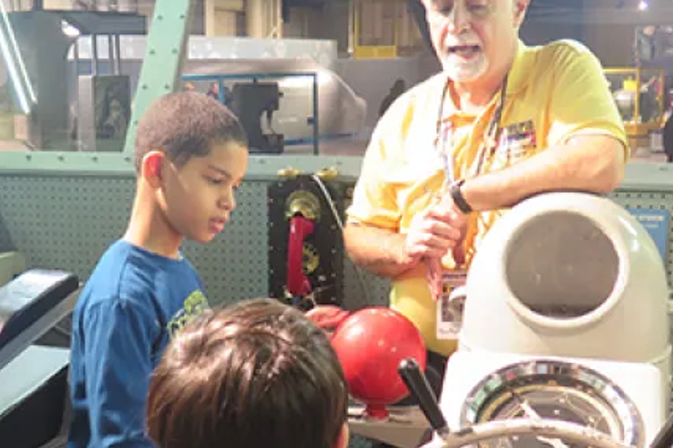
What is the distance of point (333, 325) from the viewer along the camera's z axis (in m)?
2.02

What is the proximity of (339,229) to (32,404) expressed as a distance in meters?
1.05

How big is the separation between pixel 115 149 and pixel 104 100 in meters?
0.23

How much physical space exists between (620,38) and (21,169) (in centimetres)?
741

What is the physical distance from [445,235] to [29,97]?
2.41 metres

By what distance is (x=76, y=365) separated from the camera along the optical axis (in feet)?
5.60

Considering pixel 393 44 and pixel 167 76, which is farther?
pixel 393 44

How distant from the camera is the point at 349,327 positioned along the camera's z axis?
5.74 feet

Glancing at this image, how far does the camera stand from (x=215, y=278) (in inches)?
119

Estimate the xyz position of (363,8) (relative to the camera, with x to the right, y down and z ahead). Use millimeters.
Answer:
(242, -1983, 8408)

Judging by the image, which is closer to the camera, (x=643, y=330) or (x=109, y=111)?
(x=643, y=330)

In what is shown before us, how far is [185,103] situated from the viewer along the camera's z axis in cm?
182

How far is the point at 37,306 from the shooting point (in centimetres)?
197

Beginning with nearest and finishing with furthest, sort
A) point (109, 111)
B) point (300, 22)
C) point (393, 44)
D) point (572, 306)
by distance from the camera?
point (572, 306) → point (109, 111) → point (393, 44) → point (300, 22)

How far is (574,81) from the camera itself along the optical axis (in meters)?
2.02

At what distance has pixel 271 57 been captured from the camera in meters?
6.42

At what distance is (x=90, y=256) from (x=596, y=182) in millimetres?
1892

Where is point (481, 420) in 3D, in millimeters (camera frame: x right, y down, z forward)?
(231, 314, 1430)

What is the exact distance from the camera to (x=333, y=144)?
4547 mm

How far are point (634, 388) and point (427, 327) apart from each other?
0.77 metres

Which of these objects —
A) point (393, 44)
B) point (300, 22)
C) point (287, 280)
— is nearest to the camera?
point (287, 280)

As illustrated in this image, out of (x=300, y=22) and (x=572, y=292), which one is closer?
(x=572, y=292)

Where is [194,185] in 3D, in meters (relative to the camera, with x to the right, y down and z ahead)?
(-0.28, -0.08, 1.77)
